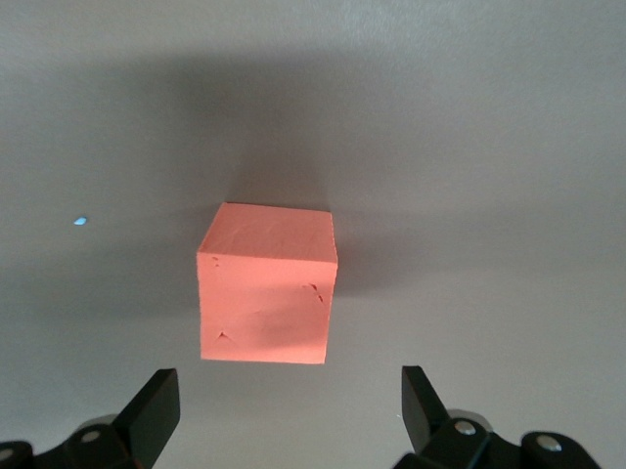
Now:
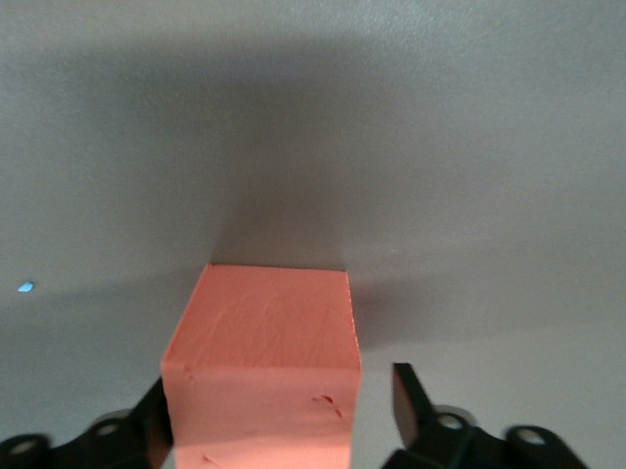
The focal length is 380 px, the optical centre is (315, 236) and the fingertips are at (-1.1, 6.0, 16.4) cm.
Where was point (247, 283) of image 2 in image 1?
[255, 214]
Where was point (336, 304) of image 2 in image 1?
[322, 229]
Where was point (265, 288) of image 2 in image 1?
[269, 218]
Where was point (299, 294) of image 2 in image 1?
[294, 224]
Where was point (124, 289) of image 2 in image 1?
[158, 223]
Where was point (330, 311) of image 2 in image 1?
[317, 233]
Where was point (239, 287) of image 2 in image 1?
[249, 216]
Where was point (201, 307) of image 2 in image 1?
[221, 227]
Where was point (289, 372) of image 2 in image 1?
[287, 263]
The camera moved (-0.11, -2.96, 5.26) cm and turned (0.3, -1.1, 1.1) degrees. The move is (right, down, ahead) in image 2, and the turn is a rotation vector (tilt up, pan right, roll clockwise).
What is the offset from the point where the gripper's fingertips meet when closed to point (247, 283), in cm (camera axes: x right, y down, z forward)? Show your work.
Same point in image 1: (255, 214)
Lens distortion: small
Corrected for the turn = (255, 214) rotated by (-0.3, 1.1, -1.1) degrees = (262, 217)
Shift in y = 217 - 283 = -66 px
Pixels from centre = 217 - 236 = -19 px
Depth = (focal length * move down - pixels from centre * move ahead) / shift = (380 * (-2.96) - (-19) * 5.26) / (-66) = (-1124.8 - (-99.94)) / (-66) = -1024.86 / (-66) = 15.5 cm
Right of the camera = (x - centre x) * depth / focal length = (247 - 315) * 15.5 / 380 = -2.8 cm
Down from the camera = (y - centre y) * depth / focal length = (283 - 236) * 15.5 / 380 = 1.9 cm
From the fingertips = (right, down, depth) - fingertips = (-2.8, 1.9, 15.5) - (-1.1, 6.0, 16.4) = (-1.7, -4.1, -0.9) cm
Between the fingers? no
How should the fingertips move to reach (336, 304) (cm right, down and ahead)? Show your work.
Same point in image 1: (322, 229)
Lens distortion: small
Corrected for the turn = (322, 229) rotated by (-0.3, 1.1, -1.1) degrees = (329, 231)
Shift in y = 231 - 304 = -73 px
Pixels from centre = 231 - 236 = -5 px
Depth = (focal length * move down - pixels from centre * move ahead) / shift = (380 * (-2.96) - (-5) * 5.26) / (-73) = (-1124.8 - (-26.3)) / (-73) = -1098.5 / (-73) = 15.0 cm
Right of the camera = (x - centre x) * depth / focal length = (336 - 315) * 15.0 / 380 = 0.8 cm
Down from the camera = (y - centre y) * depth / focal length = (304 - 236) * 15.0 / 380 = 2.7 cm
From the fingertips = (right, down, depth) - fingertips = (0.8, 2.7, 15.0) - (-1.1, 6.0, 16.4) = (1.9, -3.3, -1.4) cm
Between the fingers? no
